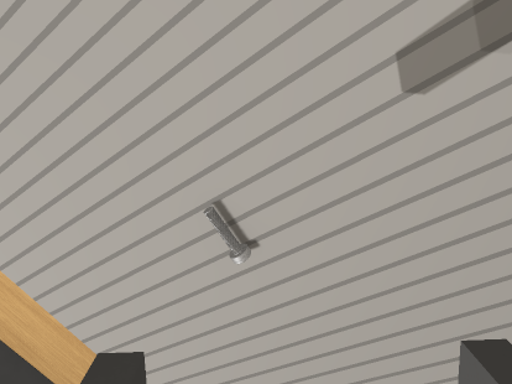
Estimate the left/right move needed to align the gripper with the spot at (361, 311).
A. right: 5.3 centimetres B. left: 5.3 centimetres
A
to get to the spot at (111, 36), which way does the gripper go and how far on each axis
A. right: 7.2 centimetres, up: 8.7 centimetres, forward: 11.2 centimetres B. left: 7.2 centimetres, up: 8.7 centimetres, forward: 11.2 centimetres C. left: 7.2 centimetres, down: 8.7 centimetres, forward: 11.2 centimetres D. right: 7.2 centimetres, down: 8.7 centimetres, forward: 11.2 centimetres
B
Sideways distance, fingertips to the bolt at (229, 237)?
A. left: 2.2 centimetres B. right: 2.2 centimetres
A
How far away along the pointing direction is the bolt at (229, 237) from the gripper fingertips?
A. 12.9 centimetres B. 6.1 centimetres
A
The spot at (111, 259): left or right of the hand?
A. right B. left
B
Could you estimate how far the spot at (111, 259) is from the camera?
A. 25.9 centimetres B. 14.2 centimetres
A
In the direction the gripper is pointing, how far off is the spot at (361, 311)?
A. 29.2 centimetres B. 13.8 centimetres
B
